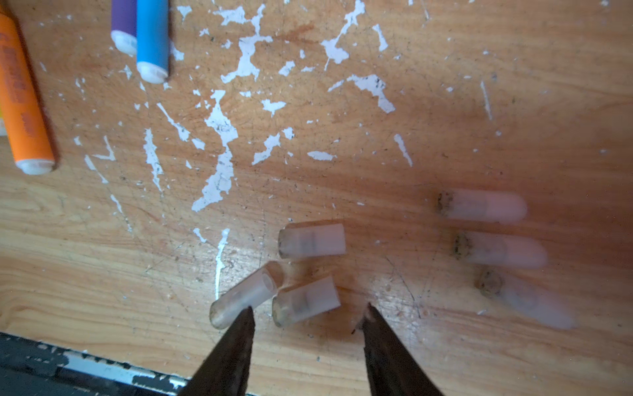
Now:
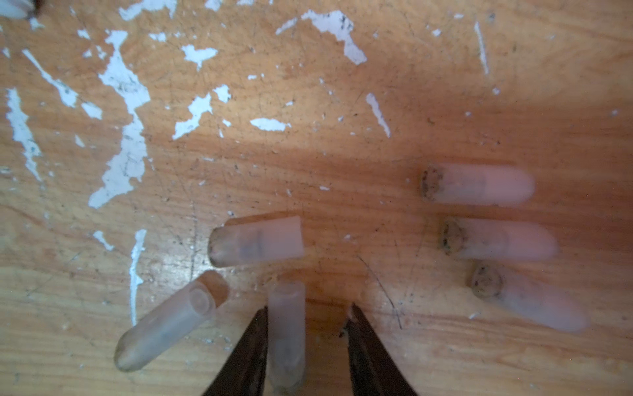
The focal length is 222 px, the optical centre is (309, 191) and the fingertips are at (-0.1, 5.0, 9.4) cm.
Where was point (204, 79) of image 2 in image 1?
[276, 123]
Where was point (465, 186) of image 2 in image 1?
[470, 206]
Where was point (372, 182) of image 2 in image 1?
[398, 201]
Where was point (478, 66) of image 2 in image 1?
[484, 114]
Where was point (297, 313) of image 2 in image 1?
[332, 299]
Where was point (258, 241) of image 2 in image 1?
[313, 241]
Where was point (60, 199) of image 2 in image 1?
[173, 204]
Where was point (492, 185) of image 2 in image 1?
[493, 206]
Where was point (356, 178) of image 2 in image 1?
[385, 197]
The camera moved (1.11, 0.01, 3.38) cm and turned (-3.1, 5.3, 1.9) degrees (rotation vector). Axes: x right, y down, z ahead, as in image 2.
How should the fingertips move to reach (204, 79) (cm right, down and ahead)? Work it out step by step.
In image 1: (276, 123)
Lens distortion: small
Corrected for the turn = (276, 123) rotated by (3.1, -5.3, -1.9) degrees = (251, 110)
Shift in x = 251 − 204 = 47 px
Pixels from centre = 251 − 309 = -58 px
Depth = (focal length × move right − pixels from centre × move ahead) ÷ shift = (222 × 1.11 − (-58) × 3.38) ÷ 47 = (246.42 − (-196.04)) ÷ 47 = 442.46 ÷ 47 = 9.4 cm
Right of the camera ≈ -4.4 cm
Down from the camera ≈ -4.4 cm
From the fingertips = (right, down, depth) − fingertips = (-4.4, -4.4, 9.4) − (-0.1, 5.0, 9.4) = (-4.3, -9.4, 0.0) cm
If I closed now, would that point be between the fingertips? no
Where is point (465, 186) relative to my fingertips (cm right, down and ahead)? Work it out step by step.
In image 1: (470, 206)
Lens distortion: small
Corrected for the turn = (470, 206) rotated by (3.1, -5.3, -1.9) degrees = (441, 189)
Shift in x = 441 − 465 = -24 px
Pixels from centre = 441 − 309 = 132 px
Depth = (focal length × move right − pixels from centre × move ahead) ÷ shift = (222 × 1.11 − 132 × 3.38) ÷ (-24) = (246.42 − 446.16) ÷ (-24) = -199.74 ÷ (-24) = 8.3 cm
Right of the camera = (x − centre x) × depth ÷ focal length = (465 − 309) × 8.3 ÷ 222 = 5.8 cm
Down from the camera = (y − centre y) × depth ÷ focal length = (186 − 191) × 8.3 ÷ 222 = -0.2 cm
From the fingertips = (right, down, depth) − fingertips = (5.8, -0.2, 8.3) − (-0.1, 5.0, 9.4) = (5.9, -5.2, -1.1) cm
If I closed now, would that point be between the fingertips? no
